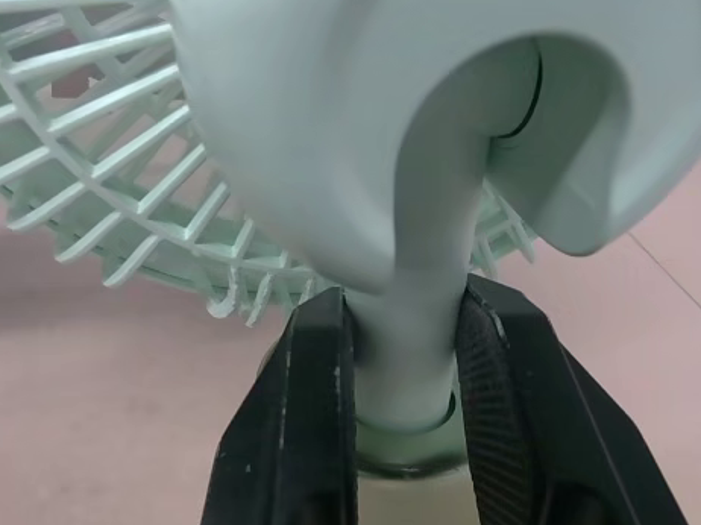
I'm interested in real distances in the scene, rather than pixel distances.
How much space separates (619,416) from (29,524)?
0.193m

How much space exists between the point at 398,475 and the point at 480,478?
0.078ft

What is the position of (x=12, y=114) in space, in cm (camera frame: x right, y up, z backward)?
(-4.3, 1.9, -7.5)

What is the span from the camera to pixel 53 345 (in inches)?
9.78

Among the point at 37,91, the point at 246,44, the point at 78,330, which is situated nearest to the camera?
the point at 246,44

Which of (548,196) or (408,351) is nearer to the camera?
(548,196)

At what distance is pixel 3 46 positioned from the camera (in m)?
0.072

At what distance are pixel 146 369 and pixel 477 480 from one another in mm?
193

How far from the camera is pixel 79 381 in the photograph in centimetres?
23.5

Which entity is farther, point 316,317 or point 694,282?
point 694,282

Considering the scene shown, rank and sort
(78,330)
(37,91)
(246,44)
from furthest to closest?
(78,330), (37,91), (246,44)

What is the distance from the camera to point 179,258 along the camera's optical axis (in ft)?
0.309

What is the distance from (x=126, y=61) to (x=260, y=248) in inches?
1.34

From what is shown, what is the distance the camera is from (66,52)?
75mm

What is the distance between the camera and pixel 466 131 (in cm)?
6.2

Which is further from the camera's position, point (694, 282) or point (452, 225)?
point (694, 282)

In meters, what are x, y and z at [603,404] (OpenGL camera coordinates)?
(0.028, -0.015, -0.065)

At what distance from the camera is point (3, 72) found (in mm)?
72

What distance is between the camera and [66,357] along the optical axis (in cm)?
24.4

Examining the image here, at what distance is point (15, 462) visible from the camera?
8.09 inches

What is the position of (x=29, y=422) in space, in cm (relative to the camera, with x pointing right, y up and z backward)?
(-11.7, -5.8, -21.8)

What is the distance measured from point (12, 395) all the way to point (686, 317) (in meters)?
0.286
